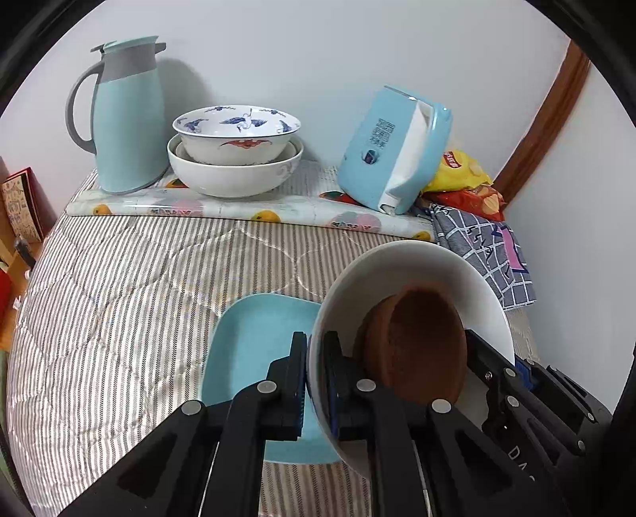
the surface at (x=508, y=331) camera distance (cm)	10.9
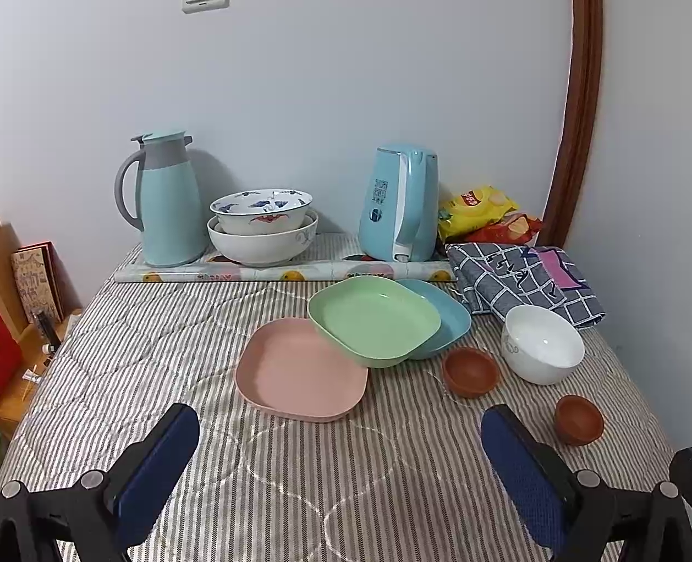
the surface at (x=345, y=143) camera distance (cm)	63.5
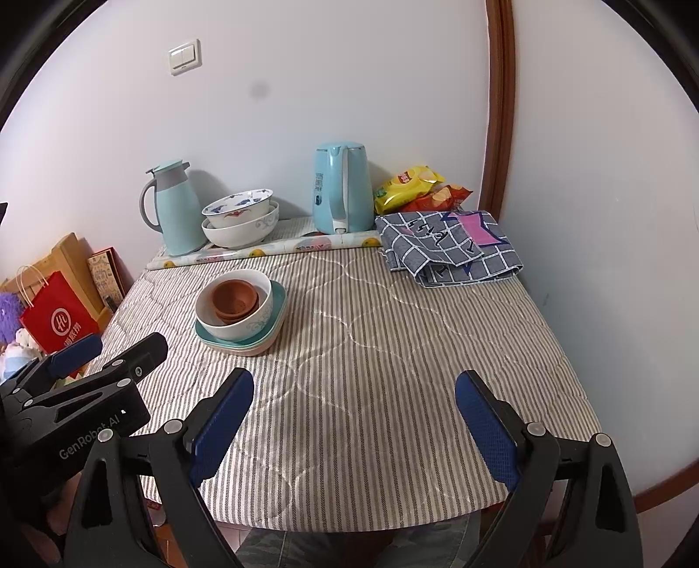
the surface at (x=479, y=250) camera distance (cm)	49.1
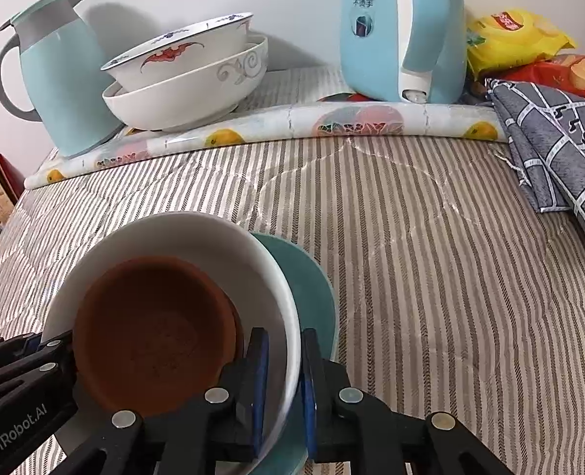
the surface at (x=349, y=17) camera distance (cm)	24.5
